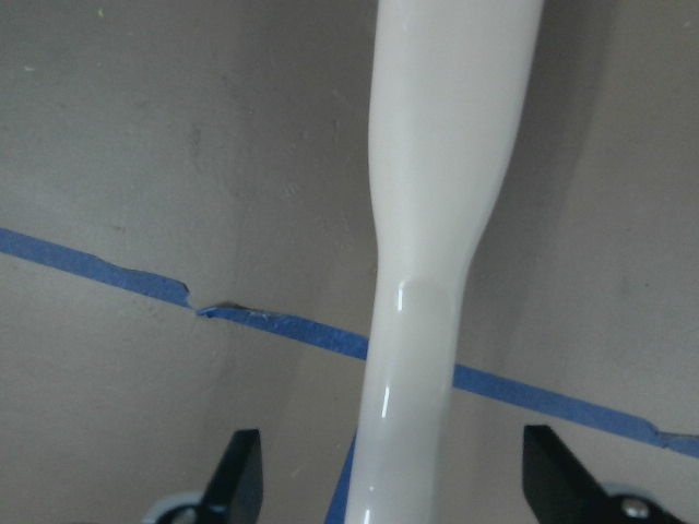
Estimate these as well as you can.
Tell me how far into the scene the brush handle at pixel 437,165 sits, measured from the camera.

The camera is 13.0 centimetres from the brush handle at pixel 437,165.

The spot at pixel 226,86 — depth?

I'd estimate 17.6 centimetres.

What's the depth of the spot at pixel 280,189 in this frame?

18.4 centimetres or so.

how far away is the spot at pixel 377,433 from the camera in this shot

Roughly 17.3 centimetres from the viewpoint.

I need to know: is the spot at pixel 270,294 over 30 centimetres from the camera? (yes/no)

No

What depth would a depth sensor at the camera report for the spot at pixel 684,418?

Maybe 19.5 centimetres.

How much distance separates the camera from the spot at pixel 259,154?

18.1 centimetres.

